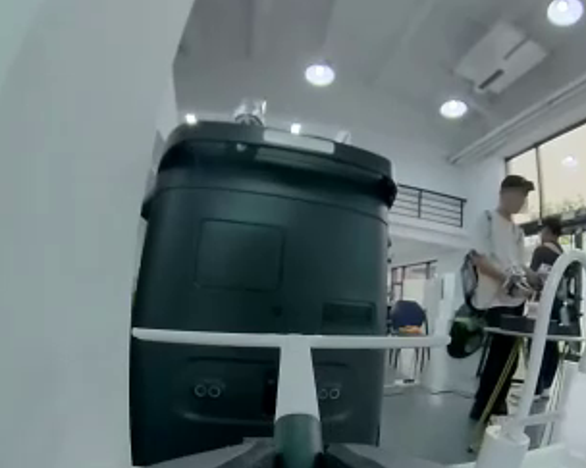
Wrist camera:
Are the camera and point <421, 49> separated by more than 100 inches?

yep

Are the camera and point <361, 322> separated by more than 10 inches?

yep

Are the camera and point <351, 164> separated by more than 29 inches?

nope

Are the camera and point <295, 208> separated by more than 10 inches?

yep

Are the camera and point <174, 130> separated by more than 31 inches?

nope

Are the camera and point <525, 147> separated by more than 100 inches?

yep

